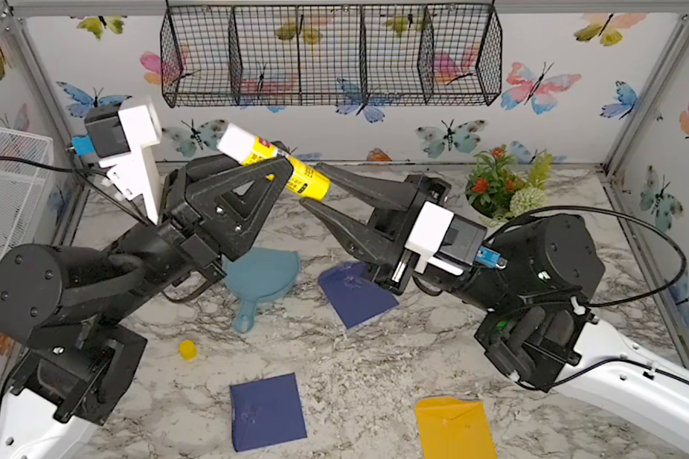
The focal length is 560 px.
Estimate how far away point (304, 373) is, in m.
0.937
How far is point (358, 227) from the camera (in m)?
0.439
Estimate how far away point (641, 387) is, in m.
0.452
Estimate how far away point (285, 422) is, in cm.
88.2
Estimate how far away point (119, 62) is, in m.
1.062
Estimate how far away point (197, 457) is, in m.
0.852
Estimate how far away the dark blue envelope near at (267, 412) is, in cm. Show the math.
Opposite edges: (232, 419), (302, 405)
True span ≈ 11.3 cm
Apparent span = √((302 − 232)² + (419 − 405)²) = 71 px
Depth = focal length × true span ÷ apparent span = 560 × 11.3 ÷ 71 = 89.1 cm
